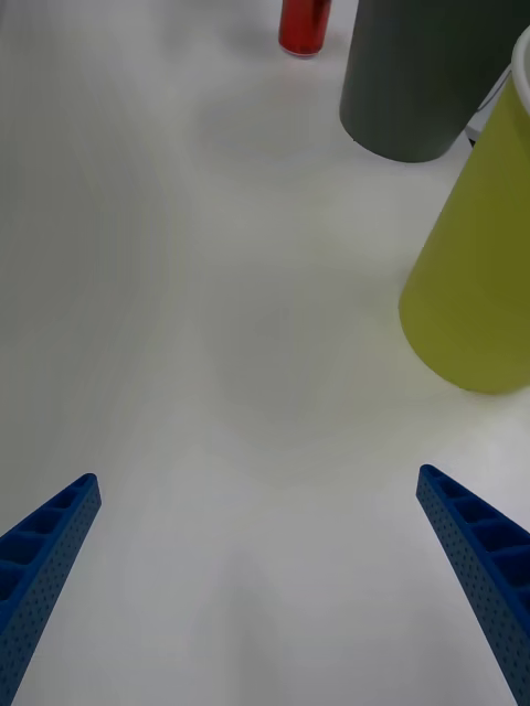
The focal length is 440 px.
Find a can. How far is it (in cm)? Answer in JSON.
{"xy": [303, 28], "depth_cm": 58.8}
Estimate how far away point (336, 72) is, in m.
0.62
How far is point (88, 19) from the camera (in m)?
0.59
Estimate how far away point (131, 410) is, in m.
0.35
